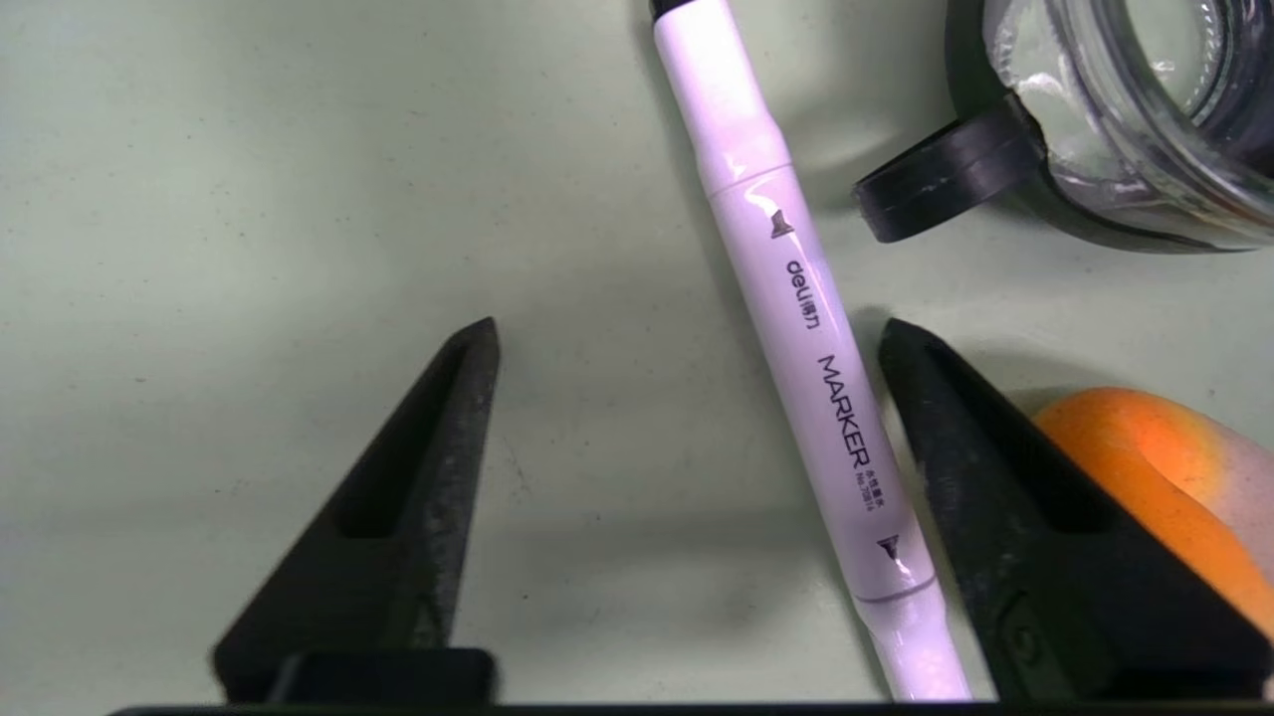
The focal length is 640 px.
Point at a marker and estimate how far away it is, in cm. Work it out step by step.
Pixel: (741, 147)
Endpoints: (769, 364), (852, 335)
Size in pixels = √((852 − 769)² + (364 − 335)²) = 88 px
Physical size ≈ 1.5 cm
Depth = focal length × physical size ÷ size in pixels = 640 × 1.5 ÷ 88 = 10.9 cm
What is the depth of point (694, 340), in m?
0.12
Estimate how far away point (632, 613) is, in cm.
13.0
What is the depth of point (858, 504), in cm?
11.2
